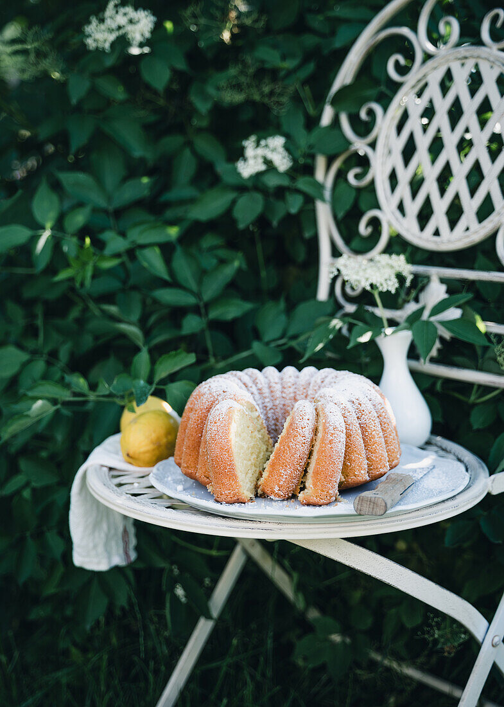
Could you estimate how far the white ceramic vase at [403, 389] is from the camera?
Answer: 103.4 centimetres
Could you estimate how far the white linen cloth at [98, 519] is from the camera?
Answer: 105.7 centimetres
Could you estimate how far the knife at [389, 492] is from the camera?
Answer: 83.5 centimetres
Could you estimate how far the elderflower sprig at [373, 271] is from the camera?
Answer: 104.2 centimetres
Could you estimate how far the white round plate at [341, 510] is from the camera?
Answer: 83.1 centimetres
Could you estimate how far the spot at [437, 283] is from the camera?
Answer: 108.6 centimetres
